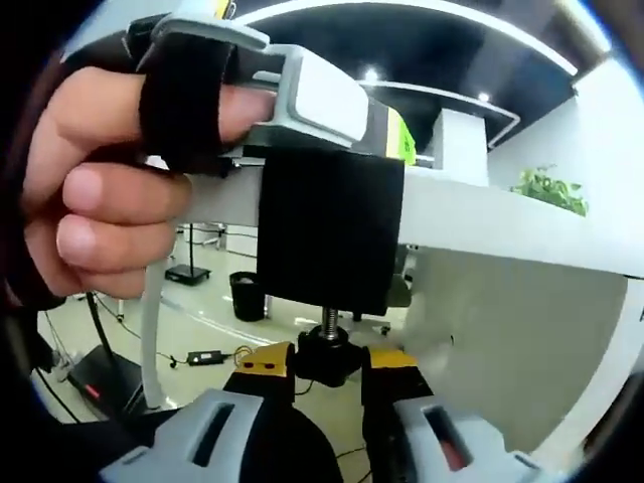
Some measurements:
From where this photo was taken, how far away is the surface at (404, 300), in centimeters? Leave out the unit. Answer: 93.9
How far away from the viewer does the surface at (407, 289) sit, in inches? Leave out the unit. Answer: 40.6
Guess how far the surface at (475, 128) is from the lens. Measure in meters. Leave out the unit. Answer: 2.432
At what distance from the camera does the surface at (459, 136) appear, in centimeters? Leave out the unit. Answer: 250.1
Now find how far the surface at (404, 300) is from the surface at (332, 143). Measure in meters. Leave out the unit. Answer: 0.991
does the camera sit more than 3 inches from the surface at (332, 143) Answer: no
